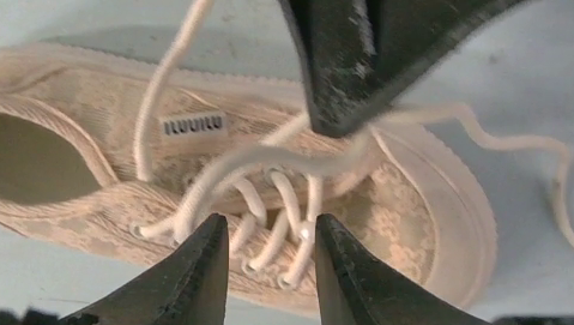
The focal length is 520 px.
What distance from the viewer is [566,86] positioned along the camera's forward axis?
0.248m

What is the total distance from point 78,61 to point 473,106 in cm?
17.9

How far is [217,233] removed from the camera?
130 mm

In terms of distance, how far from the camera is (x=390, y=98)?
0.143 meters

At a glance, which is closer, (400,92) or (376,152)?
(400,92)

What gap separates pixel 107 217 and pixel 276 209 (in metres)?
0.064

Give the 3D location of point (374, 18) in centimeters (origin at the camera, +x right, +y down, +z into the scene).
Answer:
(2.2, -3.6, 12.9)

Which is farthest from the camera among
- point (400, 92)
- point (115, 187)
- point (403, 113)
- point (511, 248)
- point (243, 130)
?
point (511, 248)

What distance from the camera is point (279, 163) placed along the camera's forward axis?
7.84 inches

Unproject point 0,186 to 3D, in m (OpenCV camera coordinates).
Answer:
(-0.116, 0.010, 0.205)

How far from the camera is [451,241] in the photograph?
0.208 metres

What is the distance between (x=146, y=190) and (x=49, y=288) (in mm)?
127

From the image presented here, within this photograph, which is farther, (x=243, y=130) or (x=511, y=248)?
(x=511, y=248)

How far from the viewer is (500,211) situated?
10.13 inches

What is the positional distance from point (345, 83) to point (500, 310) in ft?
0.585

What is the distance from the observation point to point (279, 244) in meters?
0.201

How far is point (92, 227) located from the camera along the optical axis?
0.604 ft

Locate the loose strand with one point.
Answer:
[526,142]
